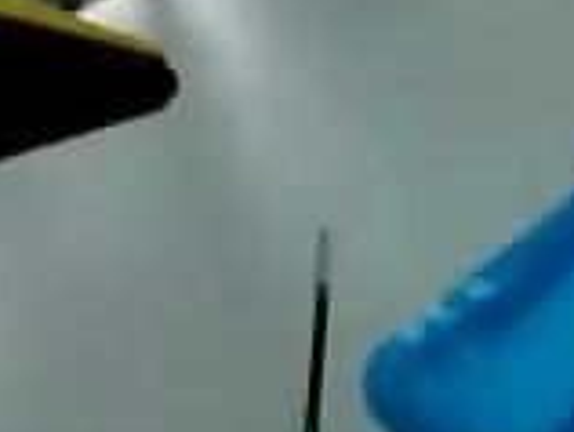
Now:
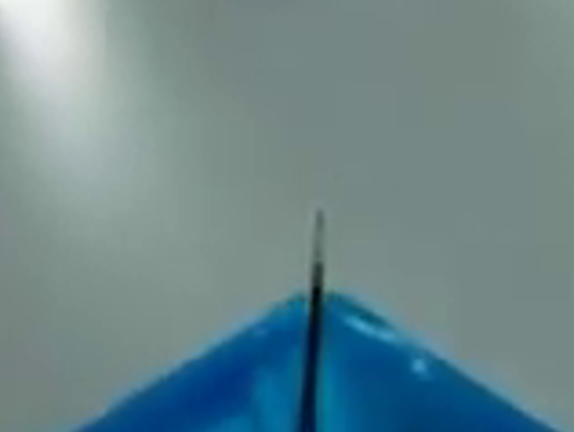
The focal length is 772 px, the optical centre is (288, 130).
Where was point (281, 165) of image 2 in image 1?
[559, 53]
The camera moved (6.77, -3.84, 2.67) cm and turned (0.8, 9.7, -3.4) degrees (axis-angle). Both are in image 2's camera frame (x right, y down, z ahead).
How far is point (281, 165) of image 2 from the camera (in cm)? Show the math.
Match in image 1: (559, 53)
Lens distortion: too large to triangulate
Depth by eye ≈ 31.5 cm
